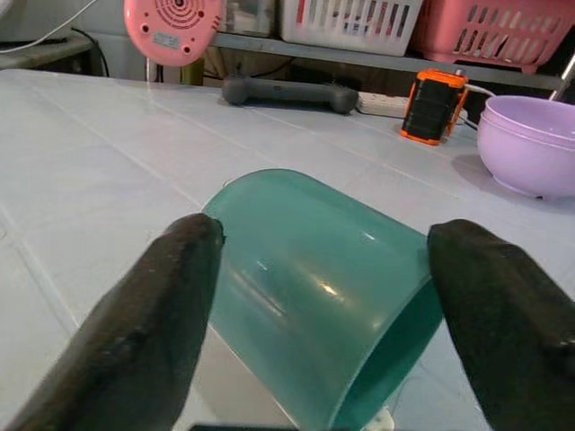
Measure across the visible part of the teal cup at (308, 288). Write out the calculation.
Real size ≈ 6.9 cm
Edge pixels: (256, 375), (360, 203)
Apparent size = √((360 − 256)² + (375 − 203)²) = 201 px
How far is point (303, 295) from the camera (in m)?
0.106
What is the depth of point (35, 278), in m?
0.191
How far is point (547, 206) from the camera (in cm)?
36.1
